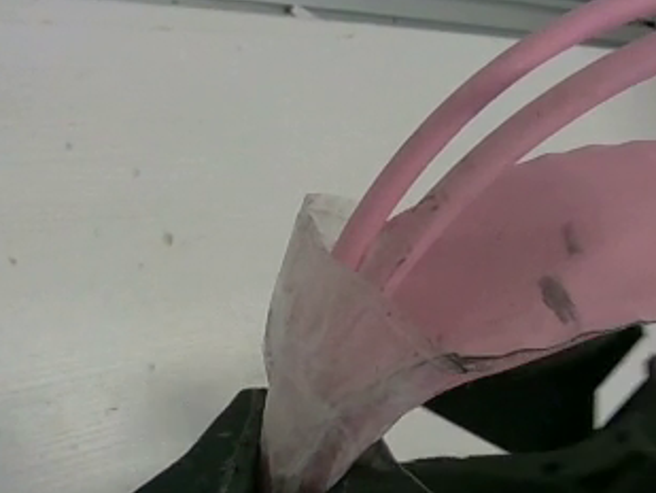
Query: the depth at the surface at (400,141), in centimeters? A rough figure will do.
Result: That's 66 centimeters.
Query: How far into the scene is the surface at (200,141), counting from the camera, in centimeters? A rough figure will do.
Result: Depth: 55 centimeters.
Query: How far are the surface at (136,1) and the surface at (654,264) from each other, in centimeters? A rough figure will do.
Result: About 52 centimeters.
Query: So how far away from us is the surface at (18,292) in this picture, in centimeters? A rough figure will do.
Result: Around 46 centimeters.
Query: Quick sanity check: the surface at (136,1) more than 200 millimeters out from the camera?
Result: Yes
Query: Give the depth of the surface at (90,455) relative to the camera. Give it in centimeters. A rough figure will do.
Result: I'd say 46 centimeters.
